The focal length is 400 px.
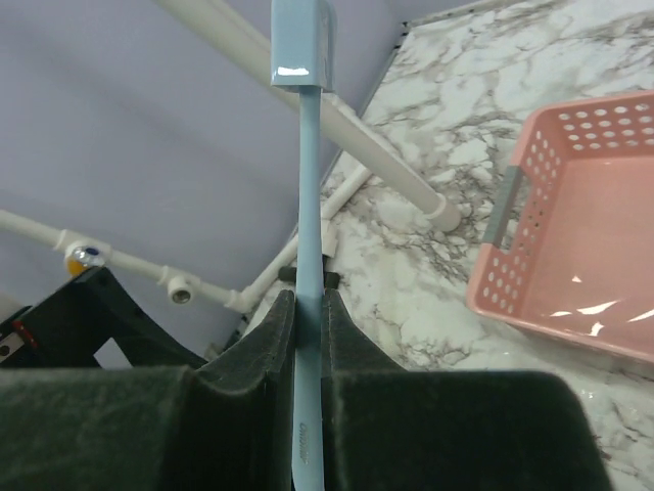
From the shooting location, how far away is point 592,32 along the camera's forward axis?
470 mm

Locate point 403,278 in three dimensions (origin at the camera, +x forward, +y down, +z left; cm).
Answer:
(51.5, 3.9, -9.4)

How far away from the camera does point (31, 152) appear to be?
0.536m

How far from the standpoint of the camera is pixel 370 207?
0.618m

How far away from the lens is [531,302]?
387mm

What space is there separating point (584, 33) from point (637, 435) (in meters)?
0.445

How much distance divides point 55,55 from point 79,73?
0.031 metres

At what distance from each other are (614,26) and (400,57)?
359 mm

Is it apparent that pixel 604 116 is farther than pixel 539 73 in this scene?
No

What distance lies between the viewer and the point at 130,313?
0.913 ft

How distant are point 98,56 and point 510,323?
0.612 metres

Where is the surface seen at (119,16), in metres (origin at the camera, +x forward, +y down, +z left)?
(0.548, -0.320, 0.292)

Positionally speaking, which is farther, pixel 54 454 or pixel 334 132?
pixel 334 132

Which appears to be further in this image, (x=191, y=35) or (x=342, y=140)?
(x=191, y=35)

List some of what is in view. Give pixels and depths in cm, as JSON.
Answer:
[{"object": "brush", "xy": [308, 184], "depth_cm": 12.7}]

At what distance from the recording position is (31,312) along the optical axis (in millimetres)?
239

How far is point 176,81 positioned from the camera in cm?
61.0

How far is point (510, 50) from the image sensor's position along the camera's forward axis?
55.0cm
